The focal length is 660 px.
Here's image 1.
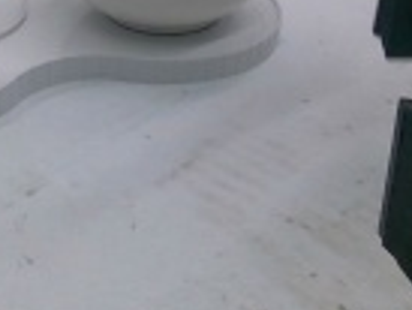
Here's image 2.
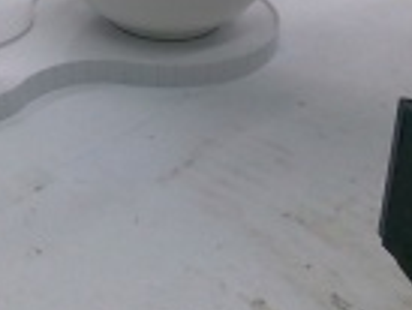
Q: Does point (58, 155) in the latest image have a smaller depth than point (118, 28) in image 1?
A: Yes.
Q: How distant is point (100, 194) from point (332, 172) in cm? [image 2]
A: 11.5 centimeters.
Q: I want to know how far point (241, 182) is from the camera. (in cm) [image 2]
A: 31.7 centimeters.
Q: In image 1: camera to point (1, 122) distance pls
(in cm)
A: 32.2 centimeters.
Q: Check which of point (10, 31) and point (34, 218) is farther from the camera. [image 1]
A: Point (10, 31).
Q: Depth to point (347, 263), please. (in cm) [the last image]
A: 28.2 centimeters.
